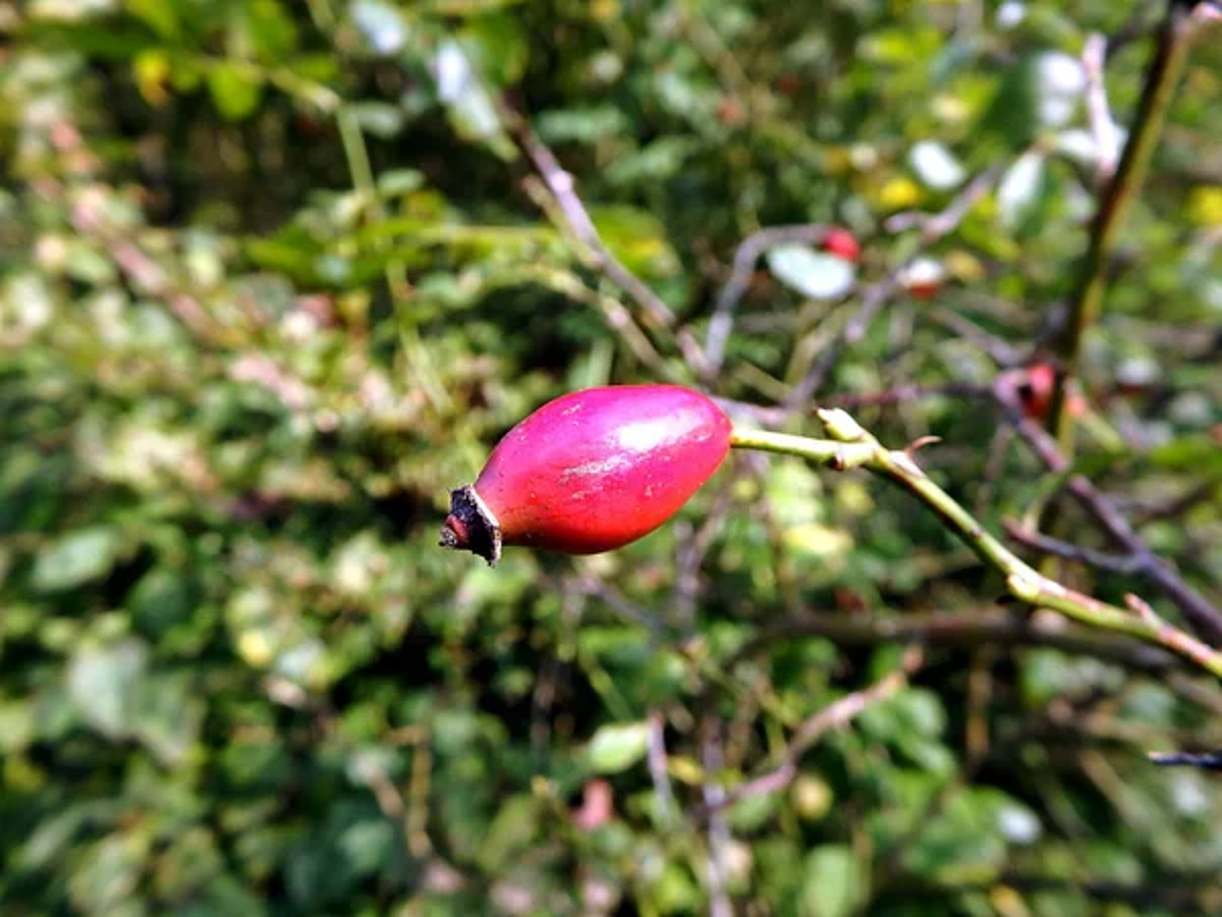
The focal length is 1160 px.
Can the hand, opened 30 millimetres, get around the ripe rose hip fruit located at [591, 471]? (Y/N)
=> Y
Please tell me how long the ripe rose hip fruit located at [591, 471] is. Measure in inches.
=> About 1.0 inches.
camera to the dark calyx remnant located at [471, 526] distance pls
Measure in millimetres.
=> Somewhere near 98 millimetres.
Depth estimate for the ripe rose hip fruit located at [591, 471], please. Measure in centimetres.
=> Its depth is about 9.5 centimetres.
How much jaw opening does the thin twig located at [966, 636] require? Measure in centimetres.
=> Looks like 0.6 centimetres.
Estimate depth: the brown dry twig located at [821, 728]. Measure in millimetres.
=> Its depth is about 177 millimetres.
